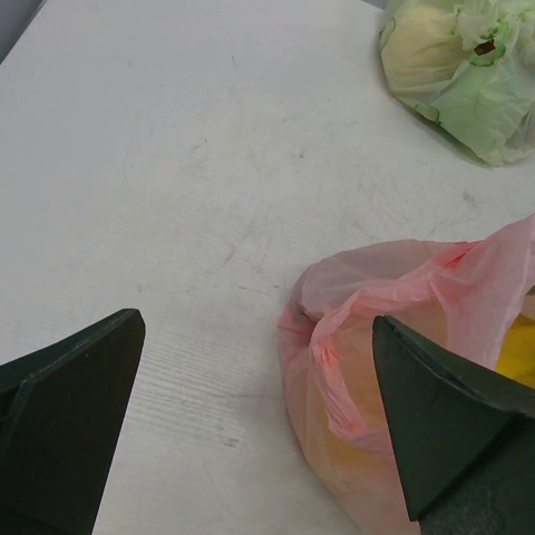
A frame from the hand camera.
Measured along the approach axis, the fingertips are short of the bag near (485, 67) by 0.365 m.
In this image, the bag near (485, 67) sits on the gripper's right.
